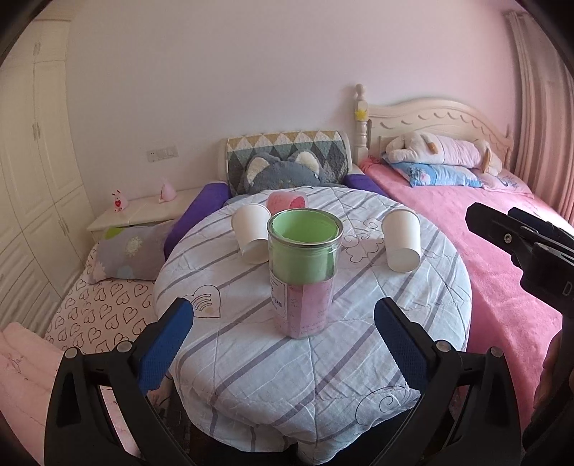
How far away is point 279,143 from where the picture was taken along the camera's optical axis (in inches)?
45.00

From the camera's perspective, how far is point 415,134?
1.052 metres

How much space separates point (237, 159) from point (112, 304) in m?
1.011

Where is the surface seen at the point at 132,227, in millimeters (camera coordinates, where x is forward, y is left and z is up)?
(1077, 871, 49)

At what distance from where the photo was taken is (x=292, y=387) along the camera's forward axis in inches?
7.28

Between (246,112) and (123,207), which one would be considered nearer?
(246,112)

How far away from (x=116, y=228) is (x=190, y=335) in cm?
125.6

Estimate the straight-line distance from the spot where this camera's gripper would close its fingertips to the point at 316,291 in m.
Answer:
0.076

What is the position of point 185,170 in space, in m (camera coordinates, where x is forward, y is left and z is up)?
(1.354, 0.657, 0.448)

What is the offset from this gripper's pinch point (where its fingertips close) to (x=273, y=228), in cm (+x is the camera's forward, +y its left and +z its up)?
(6.2, 0.7, 4.1)

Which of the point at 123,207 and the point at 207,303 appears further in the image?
the point at 123,207

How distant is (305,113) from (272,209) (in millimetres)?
1019

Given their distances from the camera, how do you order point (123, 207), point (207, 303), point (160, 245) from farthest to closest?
point (123, 207), point (160, 245), point (207, 303)

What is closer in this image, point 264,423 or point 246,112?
point 264,423

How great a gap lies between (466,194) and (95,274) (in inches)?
83.77

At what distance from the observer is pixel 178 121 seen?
1.177 meters

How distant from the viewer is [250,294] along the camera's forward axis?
0.974 ft

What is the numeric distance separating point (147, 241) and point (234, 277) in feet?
2.890

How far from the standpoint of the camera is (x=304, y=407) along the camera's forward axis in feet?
0.551

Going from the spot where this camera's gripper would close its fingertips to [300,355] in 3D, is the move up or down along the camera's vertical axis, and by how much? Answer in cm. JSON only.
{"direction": "down", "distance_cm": 9.6}

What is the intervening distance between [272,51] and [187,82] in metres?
0.554

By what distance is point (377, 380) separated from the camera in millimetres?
176

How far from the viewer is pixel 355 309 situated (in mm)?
261

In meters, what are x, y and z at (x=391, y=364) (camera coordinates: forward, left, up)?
(0.187, -0.117, -0.137)

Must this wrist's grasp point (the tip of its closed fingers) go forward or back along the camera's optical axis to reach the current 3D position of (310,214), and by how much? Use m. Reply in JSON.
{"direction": "forward", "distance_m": 0.086}

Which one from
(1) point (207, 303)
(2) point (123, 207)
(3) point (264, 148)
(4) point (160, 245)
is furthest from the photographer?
(2) point (123, 207)

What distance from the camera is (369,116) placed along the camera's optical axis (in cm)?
114.3
